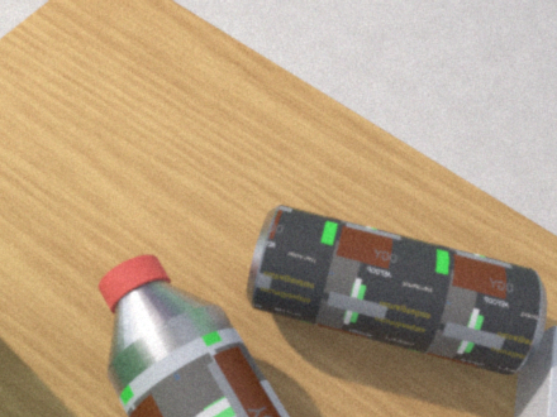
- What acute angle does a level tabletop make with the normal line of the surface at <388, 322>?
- 33°
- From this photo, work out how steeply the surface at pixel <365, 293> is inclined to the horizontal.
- 32°
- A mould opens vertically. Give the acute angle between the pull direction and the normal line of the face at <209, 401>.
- 7°
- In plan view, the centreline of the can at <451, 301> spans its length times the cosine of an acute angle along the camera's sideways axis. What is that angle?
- 15°
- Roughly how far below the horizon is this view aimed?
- 64°
